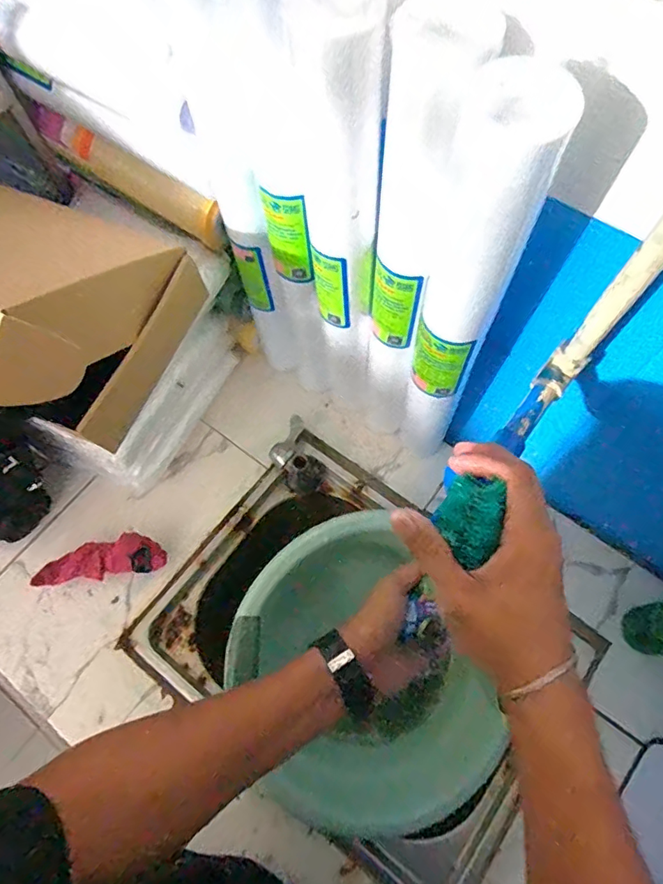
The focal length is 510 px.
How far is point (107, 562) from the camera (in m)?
0.641
